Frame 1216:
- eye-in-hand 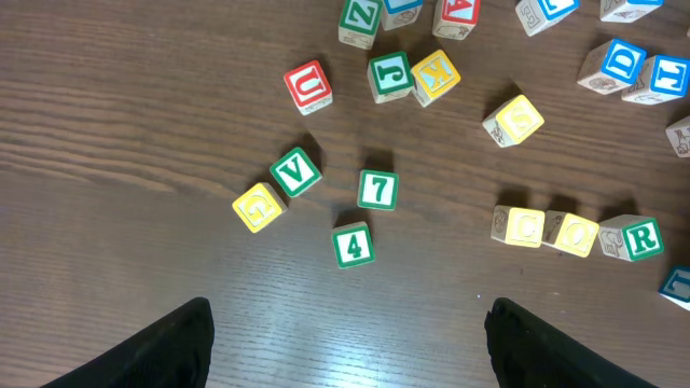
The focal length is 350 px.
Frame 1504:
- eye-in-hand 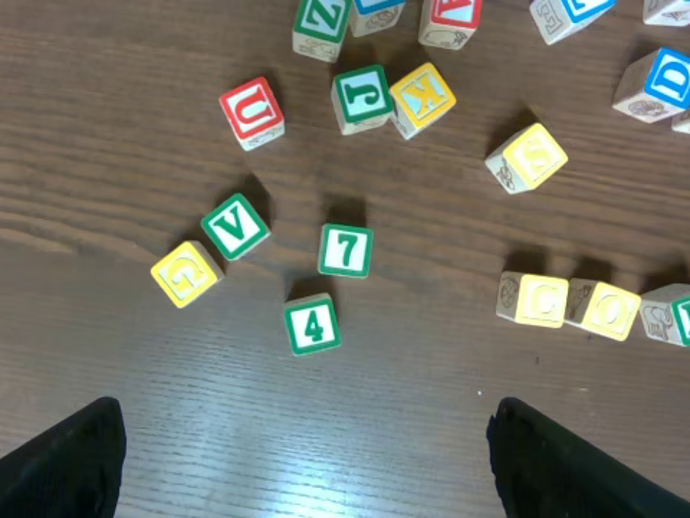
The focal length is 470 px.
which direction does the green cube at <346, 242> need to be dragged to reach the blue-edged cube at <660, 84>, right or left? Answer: right
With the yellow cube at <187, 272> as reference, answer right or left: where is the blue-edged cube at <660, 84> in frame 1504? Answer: right
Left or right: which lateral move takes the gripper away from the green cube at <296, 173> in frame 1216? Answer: right
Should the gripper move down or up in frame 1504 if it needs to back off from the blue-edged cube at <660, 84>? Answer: down
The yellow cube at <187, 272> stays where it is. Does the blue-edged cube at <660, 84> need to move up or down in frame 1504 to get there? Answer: down
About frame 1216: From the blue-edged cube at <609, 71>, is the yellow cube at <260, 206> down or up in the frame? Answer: down
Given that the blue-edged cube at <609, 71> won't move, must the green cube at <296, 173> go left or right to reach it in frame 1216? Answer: right
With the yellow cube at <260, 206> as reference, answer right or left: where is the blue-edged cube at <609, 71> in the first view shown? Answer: right
